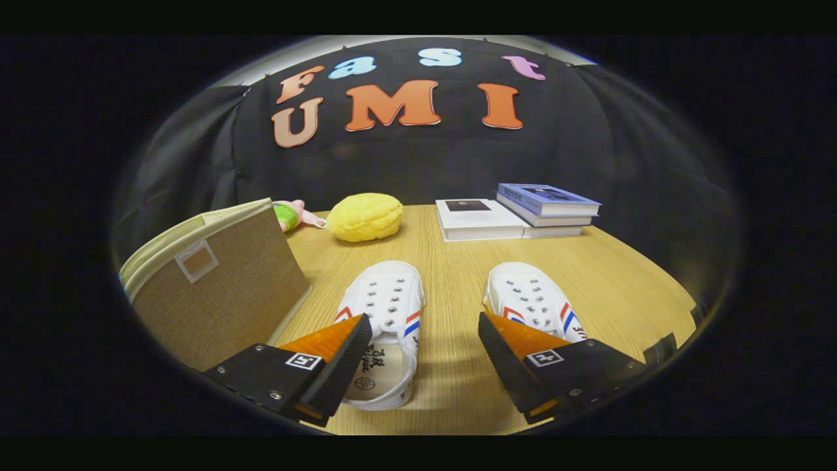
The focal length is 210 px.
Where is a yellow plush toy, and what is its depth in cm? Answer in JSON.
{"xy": [365, 216], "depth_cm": 38.8}
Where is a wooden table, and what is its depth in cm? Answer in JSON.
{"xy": [451, 275], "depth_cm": 30.5}
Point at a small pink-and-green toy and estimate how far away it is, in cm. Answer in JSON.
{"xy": [290, 214], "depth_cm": 48.6}
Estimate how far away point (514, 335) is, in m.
0.10
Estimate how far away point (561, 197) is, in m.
0.41
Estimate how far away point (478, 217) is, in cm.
47.3
